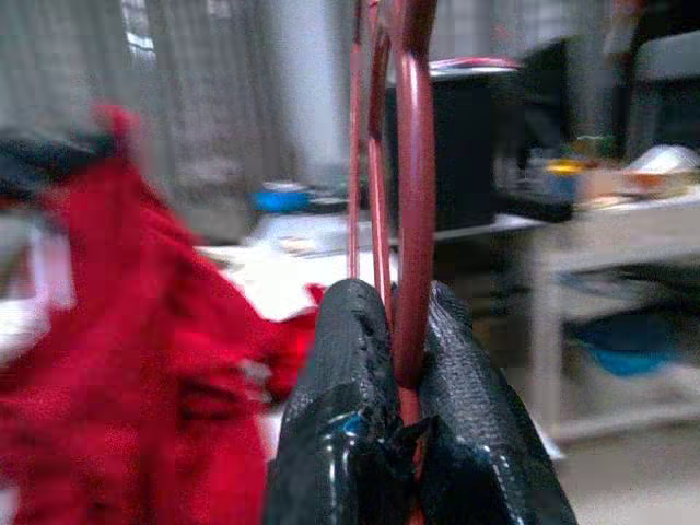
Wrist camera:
### What's the distance to point 426,41 from the camera position? (Unit: mm) Roughly is fine.
62

### How far back from the lens is point 103,321? (Unit: mm) Roughly is fine.
310

### distance camera point 385,381
(Unit: mm) Roughly is fine.
62

### From where the camera stands, is point 578,212 or point 463,338 closer?
point 463,338

### what depth is point 198,430 at
(Unit: mm) Roughly is fine.
348

### What's the camera's distance to point 126,195? (Unit: mm) Roughly is fine.
331

### I need the actual distance from point 463,338 to point 198,430, not the on-screen one. (Unit: mm) Roughly is fine.
335

### How far would I have to move to get from point 426,41 to point 103,321 in a straight line? (Unit: mm) Roughly is fine.
319

